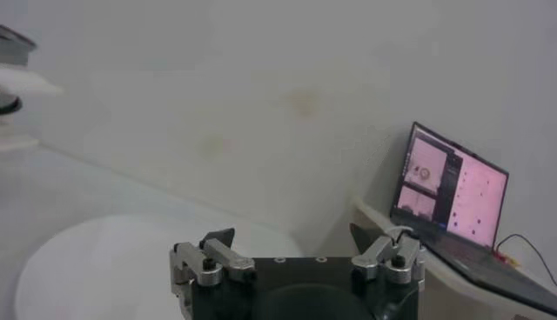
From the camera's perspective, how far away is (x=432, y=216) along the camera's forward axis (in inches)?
28.34

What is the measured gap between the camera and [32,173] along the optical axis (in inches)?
18.96

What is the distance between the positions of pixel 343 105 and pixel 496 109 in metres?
0.465

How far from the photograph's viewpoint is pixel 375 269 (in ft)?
0.499

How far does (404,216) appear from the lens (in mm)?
688

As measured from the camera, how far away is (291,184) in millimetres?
726

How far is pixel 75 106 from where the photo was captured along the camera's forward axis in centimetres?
58.9

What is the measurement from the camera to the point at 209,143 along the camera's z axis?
66.1cm

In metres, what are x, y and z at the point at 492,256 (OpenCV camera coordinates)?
(0.565, 0.242, 0.758)

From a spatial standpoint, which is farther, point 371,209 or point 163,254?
point 371,209

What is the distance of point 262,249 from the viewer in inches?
23.76

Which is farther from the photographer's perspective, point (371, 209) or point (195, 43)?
point (371, 209)

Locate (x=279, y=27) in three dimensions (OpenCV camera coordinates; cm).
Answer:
(-0.2, -31.0, 64.1)

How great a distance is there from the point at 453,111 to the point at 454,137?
73 mm

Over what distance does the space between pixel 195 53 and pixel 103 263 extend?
1.488 feet

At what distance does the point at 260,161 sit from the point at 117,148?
1.045ft

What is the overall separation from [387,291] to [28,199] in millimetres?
503

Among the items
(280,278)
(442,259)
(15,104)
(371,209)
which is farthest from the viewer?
(371,209)

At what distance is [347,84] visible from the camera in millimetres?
702

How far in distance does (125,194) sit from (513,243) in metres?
1.071

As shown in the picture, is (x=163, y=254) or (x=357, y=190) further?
(x=357, y=190)

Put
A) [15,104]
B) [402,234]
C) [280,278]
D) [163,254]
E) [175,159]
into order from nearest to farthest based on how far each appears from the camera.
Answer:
[280,278]
[15,104]
[163,254]
[402,234]
[175,159]

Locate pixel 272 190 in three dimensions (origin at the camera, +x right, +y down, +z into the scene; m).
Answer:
(-0.020, 0.062, 0.718)
